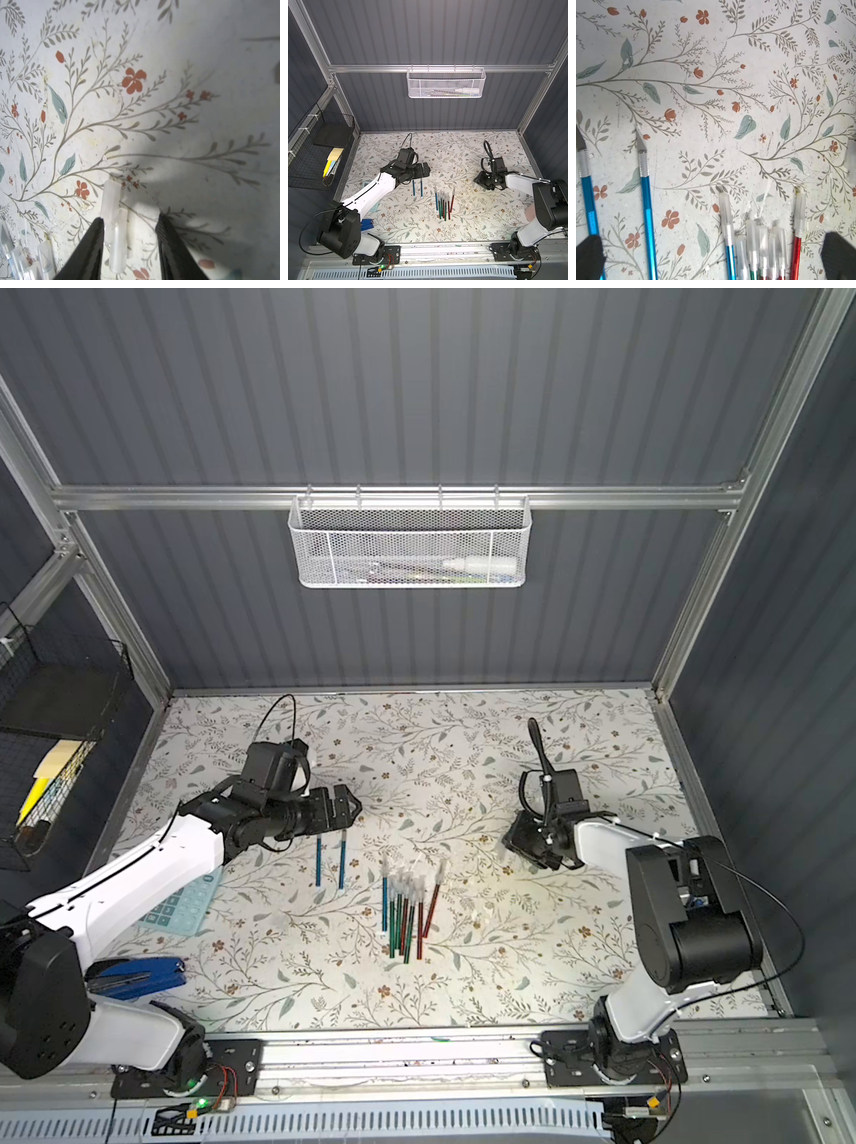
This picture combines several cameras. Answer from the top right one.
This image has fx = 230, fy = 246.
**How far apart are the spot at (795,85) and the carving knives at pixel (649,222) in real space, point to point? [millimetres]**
About 233 millimeters apart.

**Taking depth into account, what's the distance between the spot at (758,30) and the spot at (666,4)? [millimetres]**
Estimated: 116 millimeters.

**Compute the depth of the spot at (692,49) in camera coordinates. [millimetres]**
The spot at (692,49) sits about 233 millimeters away.

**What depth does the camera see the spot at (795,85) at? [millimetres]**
The camera is 298 millimeters from the spot at (795,85).

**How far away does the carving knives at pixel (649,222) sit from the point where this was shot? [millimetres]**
The depth is 206 millimeters.

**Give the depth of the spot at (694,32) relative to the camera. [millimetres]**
The spot at (694,32) sits about 234 millimeters away.

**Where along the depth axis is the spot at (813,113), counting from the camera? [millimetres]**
Approximately 310 millimeters.

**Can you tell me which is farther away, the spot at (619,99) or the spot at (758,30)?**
It would be the spot at (758,30).

